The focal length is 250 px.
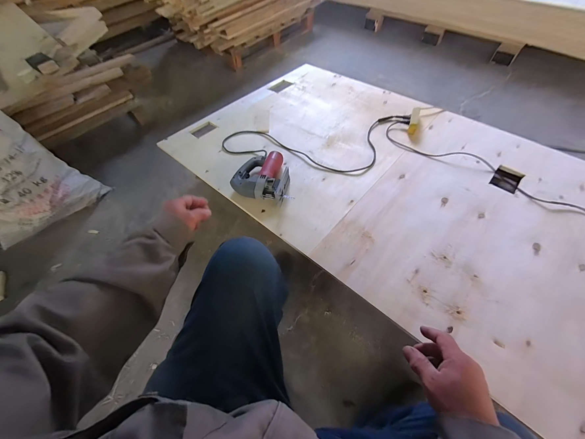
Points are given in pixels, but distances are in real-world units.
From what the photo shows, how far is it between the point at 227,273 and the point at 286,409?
9.13 inches

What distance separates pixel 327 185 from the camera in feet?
3.19

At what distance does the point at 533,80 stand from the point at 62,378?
8.313ft

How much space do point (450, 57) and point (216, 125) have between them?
6.106 ft

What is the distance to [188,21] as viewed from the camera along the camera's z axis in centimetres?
190.4

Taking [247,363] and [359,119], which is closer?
[247,363]

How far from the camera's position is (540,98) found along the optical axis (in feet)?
5.05

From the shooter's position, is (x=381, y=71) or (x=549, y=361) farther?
(x=381, y=71)

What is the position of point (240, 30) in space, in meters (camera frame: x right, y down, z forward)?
(-0.401, -1.460, 1.912)

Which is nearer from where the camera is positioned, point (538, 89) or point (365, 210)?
point (365, 210)

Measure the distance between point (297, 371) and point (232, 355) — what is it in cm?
49.6

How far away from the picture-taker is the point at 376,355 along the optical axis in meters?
0.80

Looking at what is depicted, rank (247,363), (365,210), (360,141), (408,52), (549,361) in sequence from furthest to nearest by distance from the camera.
(408,52) > (360,141) > (365,210) > (549,361) > (247,363)

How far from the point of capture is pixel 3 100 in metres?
1.26

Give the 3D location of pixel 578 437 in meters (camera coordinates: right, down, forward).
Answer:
(0.586, 0.447, 0.506)

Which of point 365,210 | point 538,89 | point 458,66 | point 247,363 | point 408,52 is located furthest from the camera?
point 408,52

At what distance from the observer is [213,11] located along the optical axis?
187.8 centimetres

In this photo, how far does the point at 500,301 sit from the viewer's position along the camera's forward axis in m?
0.68

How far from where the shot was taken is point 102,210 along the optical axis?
1.28m

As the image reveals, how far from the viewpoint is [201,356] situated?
1.324 ft

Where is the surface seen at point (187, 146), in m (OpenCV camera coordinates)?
(-0.492, -0.340, 1.157)

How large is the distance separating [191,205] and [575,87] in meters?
2.30

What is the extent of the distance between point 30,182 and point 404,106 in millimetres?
1753
